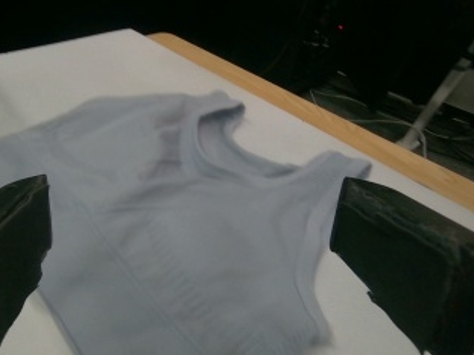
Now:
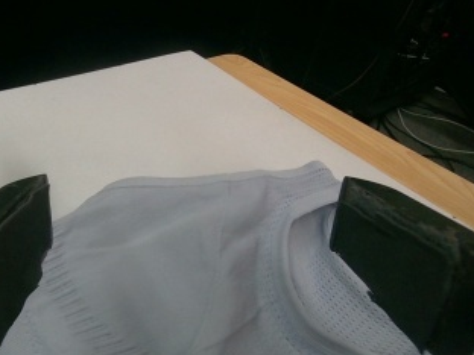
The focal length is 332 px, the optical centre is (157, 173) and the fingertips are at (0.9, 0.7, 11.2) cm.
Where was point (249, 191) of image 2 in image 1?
[172, 102]
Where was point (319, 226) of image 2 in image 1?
[220, 126]
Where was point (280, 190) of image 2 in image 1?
[193, 103]
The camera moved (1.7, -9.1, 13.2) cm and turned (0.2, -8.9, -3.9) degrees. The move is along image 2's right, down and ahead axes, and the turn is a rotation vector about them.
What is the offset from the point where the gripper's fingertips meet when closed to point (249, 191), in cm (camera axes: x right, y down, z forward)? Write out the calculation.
In image 1: (172, 102)
Lens distortion: small
Corrected for the turn = (172, 102) rotated by (-0.2, 8.9, 3.9) degrees = (229, 105)
Parallax in y = 105 - 191 = -86 px
Pixels from centre = 105 - 173 = -68 px
Depth = (focal length * move down - pixels from centre * move ahead) / parallax = (332 * (-9.1) - (-68) * 13.2) / (-86) = (-3021.2 - (-897.6)) / (-86) = -2123.6 / (-86) = 24.7 cm
Right of the camera = (x - centre x) * depth / focal length = (249 - 157) * 24.7 / 332 = 6.8 cm
Down from the camera = (y - centre y) * depth / focal length = (191 - 173) * 24.7 / 332 = 1.3 cm
From the fingertips = (right, down, depth) - fingertips = (6.8, 1.3, 24.7) - (0.9, 0.7, 11.2) = (5.9, 0.6, 13.5) cm
Is that point where the fingertips would close? no
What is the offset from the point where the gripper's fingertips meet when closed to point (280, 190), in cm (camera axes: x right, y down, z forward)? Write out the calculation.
In image 1: (193, 103)
Lens distortion: small
Corrected for the turn = (193, 103) rotated by (-0.2, 8.9, 3.9) degrees = (251, 107)
Parallax in y = 107 - 190 = -83 px
Pixels from centre = 107 - 173 = -66 px
Depth = (focal length * move down - pixels from centre * move ahead) / parallax = (332 * (-9.1) - (-66) * 13.2) / (-83) = (-3021.2 - (-871.2)) / (-83) = -2150 / (-83) = 25.9 cm
Right of the camera = (x - centre x) * depth / focal length = (280 - 157) * 25.9 / 332 = 9.6 cm
Down from the camera = (y - centre y) * depth / focal length = (190 - 173) * 25.9 / 332 = 1.3 cm
From the fingertips = (right, down, depth) - fingertips = (9.6, 1.3, 25.9) - (0.9, 0.7, 11.2) = (8.7, 0.6, 14.7) cm
Is that point where the fingertips would close? no
